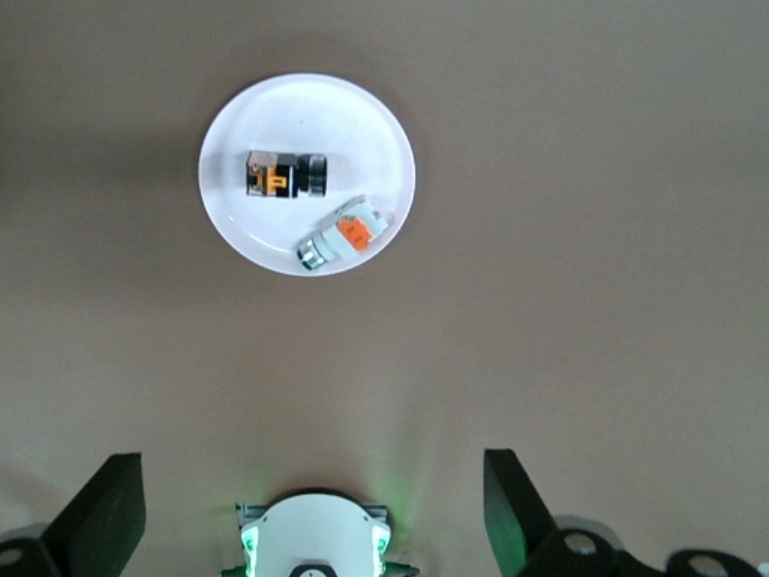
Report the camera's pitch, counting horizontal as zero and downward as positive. 57°
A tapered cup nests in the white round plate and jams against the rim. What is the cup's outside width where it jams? 0.167 metres
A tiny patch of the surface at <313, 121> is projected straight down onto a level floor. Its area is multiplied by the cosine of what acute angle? 3°
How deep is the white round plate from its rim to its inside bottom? 0.013 metres
